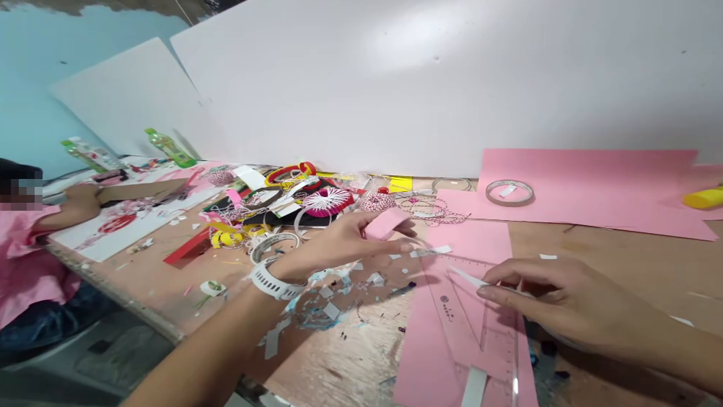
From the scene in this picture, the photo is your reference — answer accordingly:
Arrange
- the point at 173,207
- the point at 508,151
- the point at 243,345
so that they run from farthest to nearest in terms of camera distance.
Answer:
1. the point at 173,207
2. the point at 508,151
3. the point at 243,345

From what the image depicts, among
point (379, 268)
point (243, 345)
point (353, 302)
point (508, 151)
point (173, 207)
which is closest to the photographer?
point (243, 345)

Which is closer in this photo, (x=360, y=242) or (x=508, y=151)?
(x=360, y=242)

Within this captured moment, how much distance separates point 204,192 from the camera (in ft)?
2.490

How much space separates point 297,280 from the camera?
275 mm

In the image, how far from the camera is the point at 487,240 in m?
0.355

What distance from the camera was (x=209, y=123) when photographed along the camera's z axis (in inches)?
42.36

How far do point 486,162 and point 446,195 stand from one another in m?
0.122

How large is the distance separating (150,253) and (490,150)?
0.785 metres

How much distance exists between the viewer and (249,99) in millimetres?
961

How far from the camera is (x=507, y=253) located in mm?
330

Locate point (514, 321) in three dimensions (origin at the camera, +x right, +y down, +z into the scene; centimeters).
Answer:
(17.6, 17.7, 25.9)

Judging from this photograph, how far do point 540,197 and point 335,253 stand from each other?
393mm

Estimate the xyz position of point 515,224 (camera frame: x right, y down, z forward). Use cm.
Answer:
(26.3, 4.7, 36.5)

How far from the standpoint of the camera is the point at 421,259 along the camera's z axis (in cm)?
35.5

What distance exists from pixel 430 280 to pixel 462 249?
3.25 inches

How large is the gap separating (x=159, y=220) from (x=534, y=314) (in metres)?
0.842

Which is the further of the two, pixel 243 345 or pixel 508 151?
pixel 508 151

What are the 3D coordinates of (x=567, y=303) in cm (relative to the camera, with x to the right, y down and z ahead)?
(16.8, 10.7, 17.8)

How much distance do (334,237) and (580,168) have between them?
46.3cm

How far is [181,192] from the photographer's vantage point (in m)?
0.789

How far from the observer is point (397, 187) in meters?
0.523

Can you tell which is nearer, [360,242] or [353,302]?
[360,242]
